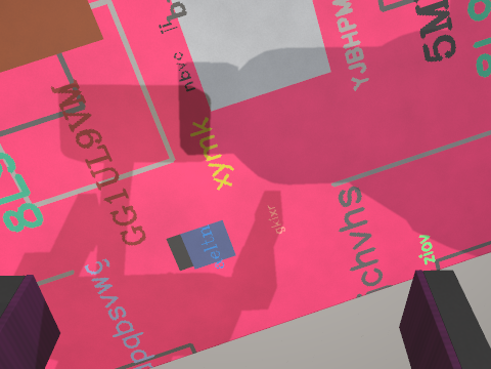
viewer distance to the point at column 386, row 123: 28.0 centimeters
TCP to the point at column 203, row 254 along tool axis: 13.5 centimeters
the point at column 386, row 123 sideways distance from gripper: right by 8.8 centimeters
